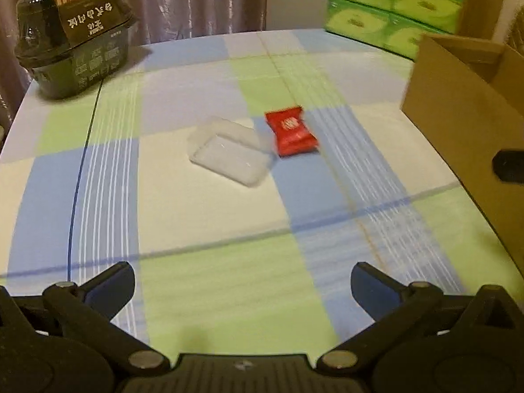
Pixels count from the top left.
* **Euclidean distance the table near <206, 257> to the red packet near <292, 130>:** 0.183 metres.
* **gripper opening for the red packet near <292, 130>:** 0.039 metres.
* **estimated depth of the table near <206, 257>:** 0.291 metres.
